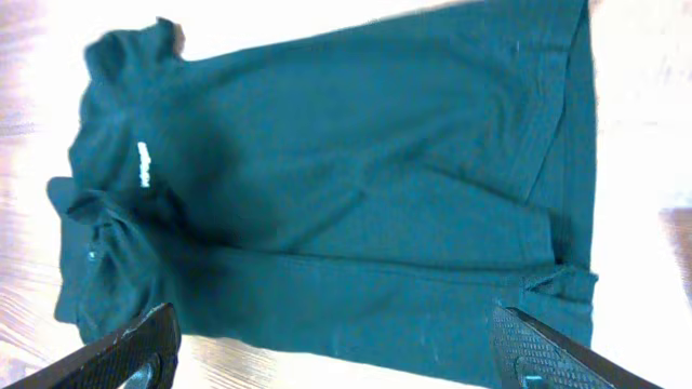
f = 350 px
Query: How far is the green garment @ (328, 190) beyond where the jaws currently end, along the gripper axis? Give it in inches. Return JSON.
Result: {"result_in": 8.9}
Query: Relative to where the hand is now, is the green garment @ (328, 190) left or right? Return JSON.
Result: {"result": "left"}
